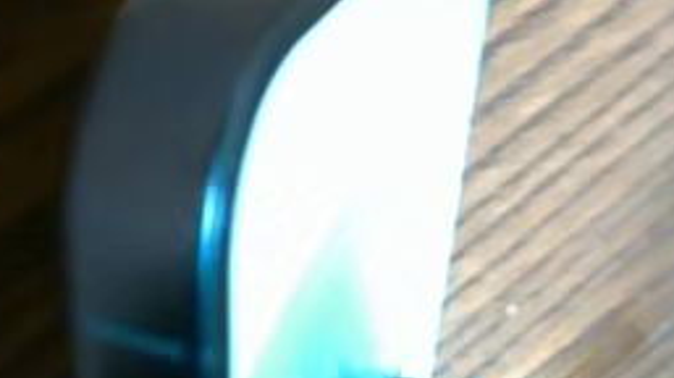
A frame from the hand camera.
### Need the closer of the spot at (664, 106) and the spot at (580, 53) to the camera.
The spot at (580, 53).

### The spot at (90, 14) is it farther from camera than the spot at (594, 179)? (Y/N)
N.

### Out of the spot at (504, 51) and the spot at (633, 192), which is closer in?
The spot at (504, 51).

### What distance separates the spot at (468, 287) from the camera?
About 0.138 m.

